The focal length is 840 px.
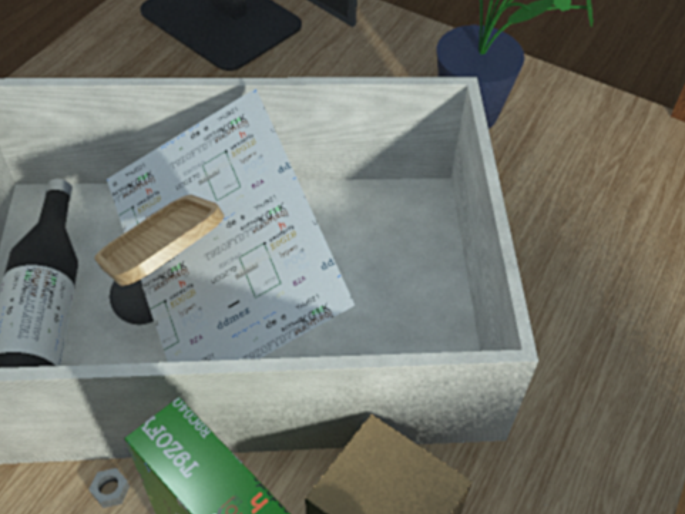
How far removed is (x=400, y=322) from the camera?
999mm

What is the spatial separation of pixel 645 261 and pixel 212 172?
559mm

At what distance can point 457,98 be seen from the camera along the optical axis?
1029mm

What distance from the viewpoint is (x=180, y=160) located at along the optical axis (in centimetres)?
98.0

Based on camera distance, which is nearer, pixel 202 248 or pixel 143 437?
pixel 143 437

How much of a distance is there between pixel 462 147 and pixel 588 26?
156.3cm

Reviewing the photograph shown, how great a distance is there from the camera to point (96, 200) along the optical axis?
3.624ft

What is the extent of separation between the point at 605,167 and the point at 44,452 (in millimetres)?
805

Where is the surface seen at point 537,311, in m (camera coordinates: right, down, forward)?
(0.239, 0.066, 1.016)

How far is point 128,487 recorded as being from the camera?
34.30 inches

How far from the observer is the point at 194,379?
770 mm

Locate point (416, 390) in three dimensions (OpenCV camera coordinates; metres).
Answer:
(0.072, 0.129, 0.810)

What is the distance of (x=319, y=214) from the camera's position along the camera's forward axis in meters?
1.099

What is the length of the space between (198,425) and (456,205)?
0.546 metres

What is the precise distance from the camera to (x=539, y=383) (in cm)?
95.5
